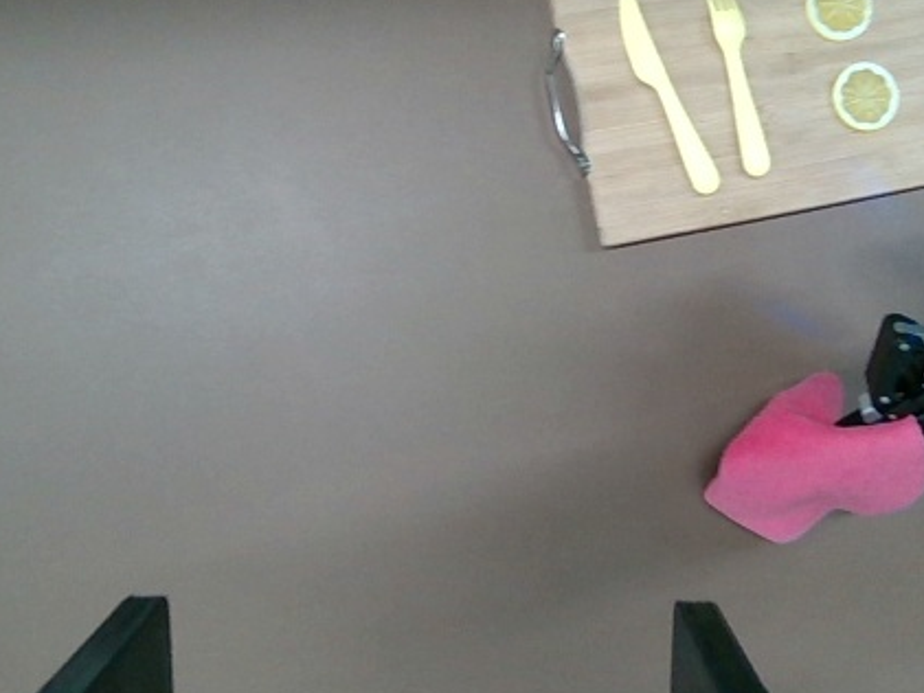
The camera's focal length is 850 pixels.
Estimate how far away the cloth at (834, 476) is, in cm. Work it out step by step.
True size ≈ 11.9 cm
Edge pixels: (744, 426), (895, 510)
Size in pixels = √((895 - 744)² + (510 - 426)²) = 173 px
Depth = focal length · true size / size in pixels = 850 · 11.9 / 173 = 58.5 cm
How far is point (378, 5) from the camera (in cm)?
66.5
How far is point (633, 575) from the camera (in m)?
0.68
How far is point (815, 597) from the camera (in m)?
0.70
